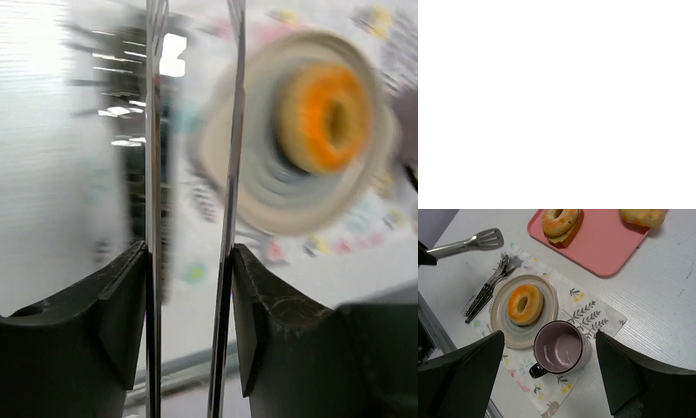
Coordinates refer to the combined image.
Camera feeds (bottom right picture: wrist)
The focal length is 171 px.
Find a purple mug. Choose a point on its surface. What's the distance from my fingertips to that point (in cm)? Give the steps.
Where the fingertips would meet: pixel (549, 334), depth ≈ 14.9 cm
Purple mug: pixel (561, 346), depth ≈ 36.5 cm
Forward = object depth − fingertip depth = 36.5 − 14.9 = 21.6 cm
Right of the fingertips ≈ 1.6 cm
Down from the fingertips ≈ 4.8 cm
Straight-line distance = √(forward² + right² + down²) = √(21.6² + 1.6² + 4.8²) = 22.2 cm
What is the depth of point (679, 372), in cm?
6.1
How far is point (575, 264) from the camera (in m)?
0.411
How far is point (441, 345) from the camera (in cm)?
52.4
